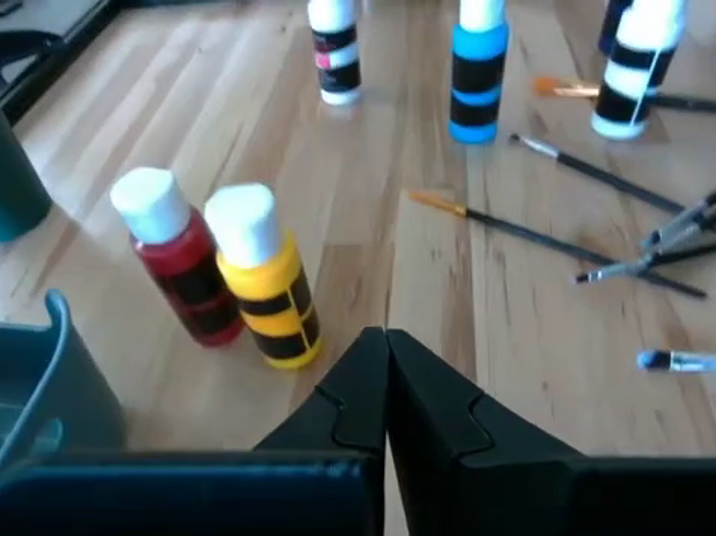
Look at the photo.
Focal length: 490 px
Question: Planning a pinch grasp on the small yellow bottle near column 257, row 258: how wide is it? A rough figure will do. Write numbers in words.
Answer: Thirty-one millimetres.

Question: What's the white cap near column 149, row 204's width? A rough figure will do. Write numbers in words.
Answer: Twenty-five millimetres.

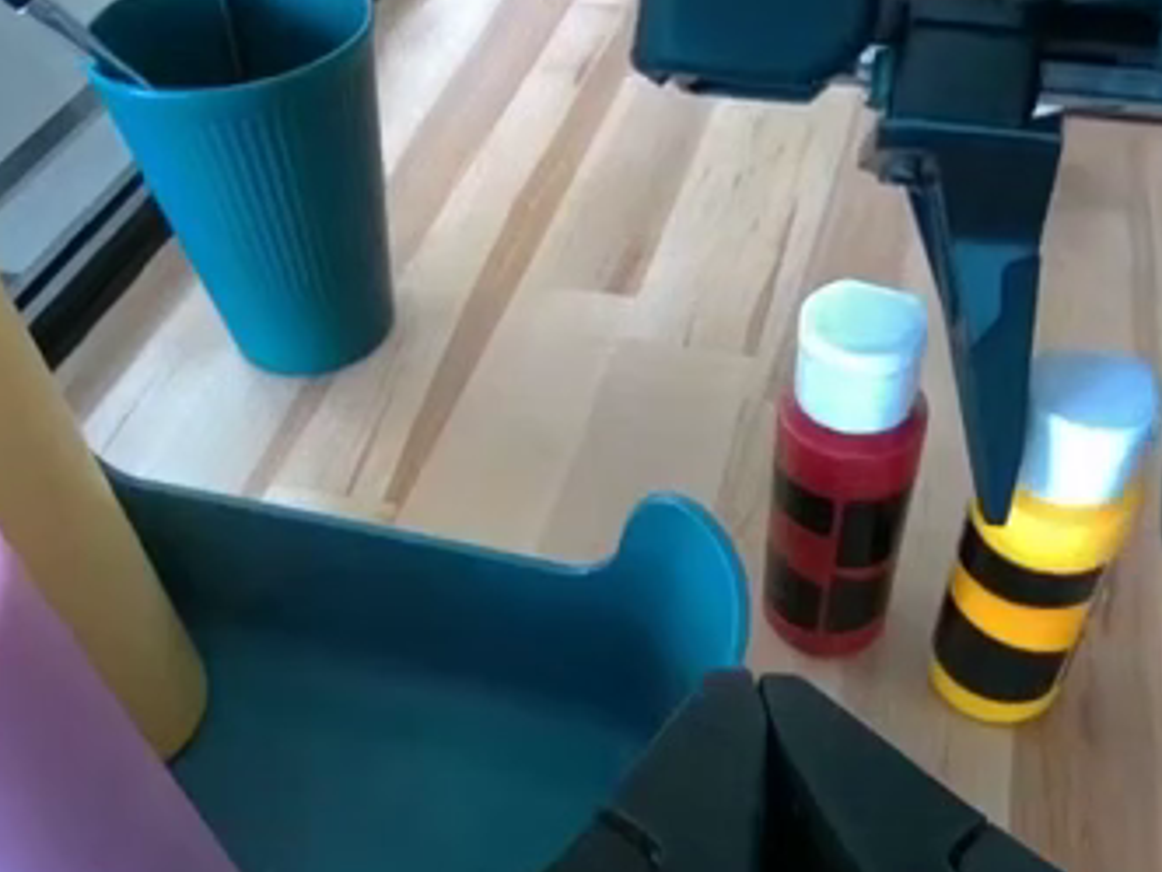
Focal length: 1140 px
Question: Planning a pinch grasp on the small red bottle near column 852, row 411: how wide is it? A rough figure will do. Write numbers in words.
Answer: Thirty-one millimetres.

